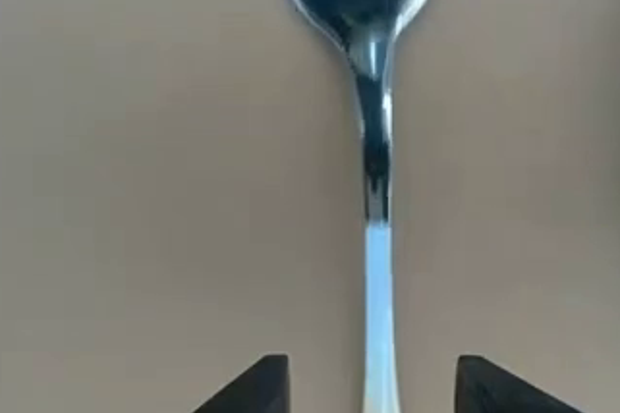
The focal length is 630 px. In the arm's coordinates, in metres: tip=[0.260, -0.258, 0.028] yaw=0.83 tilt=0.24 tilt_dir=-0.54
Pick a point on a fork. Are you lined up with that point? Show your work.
Fork: at (373, 238)
Where the gripper would land: (351, 254)
Gap right in the picture ≈ 0.005 m
Gap up in the picture ≈ 0.005 m
Picture right, in the arm's axes = (cos(yaw), sin(yaw)) = (cos(0.83), sin(0.83)) = (0.675, 0.738)
Picture up, in the arm's axes = (-sin(yaw), cos(yaw)) = (-0.738, 0.675)
Move = gap right × picture right + gap up × picture up = 0.005 × (0.675, 0.738) + 0.005 × (-0.738, 0.675) = (0.000, 0.007) m
Target = tip + move = (0.260, -0.258) + (0.000, 0.007) = (0.260, -0.251) m
Length of the move = √(0.000² + 0.007²) = 0.007 m
Lined up (within 0.02 m)? 0.007 < 0.02, so yes
